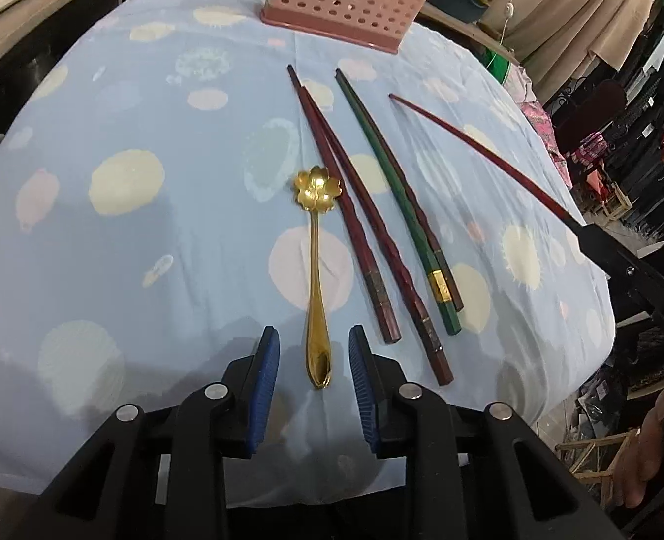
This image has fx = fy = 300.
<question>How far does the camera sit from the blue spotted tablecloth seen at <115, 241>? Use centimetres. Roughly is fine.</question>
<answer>12 cm</answer>
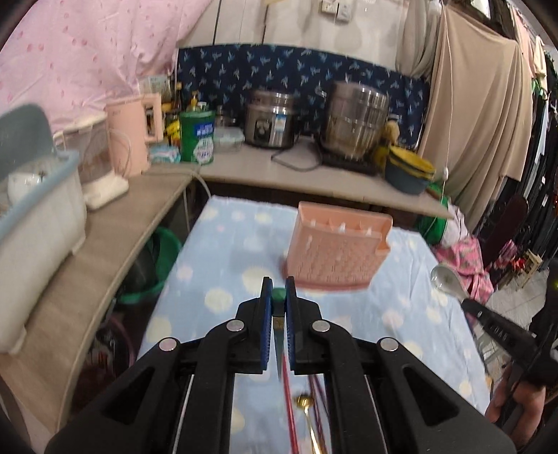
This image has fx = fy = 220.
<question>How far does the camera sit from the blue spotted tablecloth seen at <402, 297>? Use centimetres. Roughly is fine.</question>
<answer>41 cm</answer>
